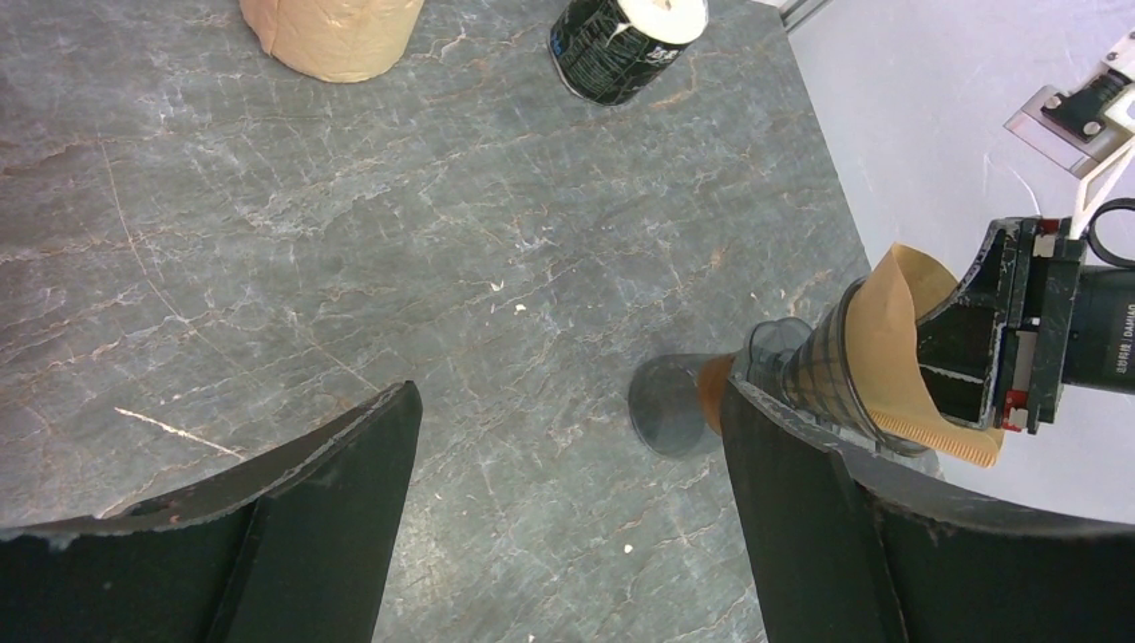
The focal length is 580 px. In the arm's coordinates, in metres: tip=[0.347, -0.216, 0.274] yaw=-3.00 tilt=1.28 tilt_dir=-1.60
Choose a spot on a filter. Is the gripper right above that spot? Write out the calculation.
Filter: at (620, 39)
Where the gripper would land: (368, 477)
Error right in the image ≈ 0.140 m
Error up in the image ≈ 0.348 m
Image right, in the arm's axes = (cos(yaw), sin(yaw)) = (cos(-3.00), sin(-3.00)) = (-0.990, -0.141)
Image up, in the arm's axes = (-sin(yaw), cos(yaw)) = (0.141, -0.990)
Move = error right · image right + error up · image up = 0.140 · (-0.990, -0.141) + 0.348 · (0.141, -0.990) = (-0.090, -0.364) m
Goal = tip + move = (0.347, -0.216) + (-0.090, -0.364) = (0.257, -0.580) m
Length of the move = √((-0.090)² + (-0.364)²) = 0.375 m
Lined up (within 0.02 m)? 0.375 ≥ 0.02, so no
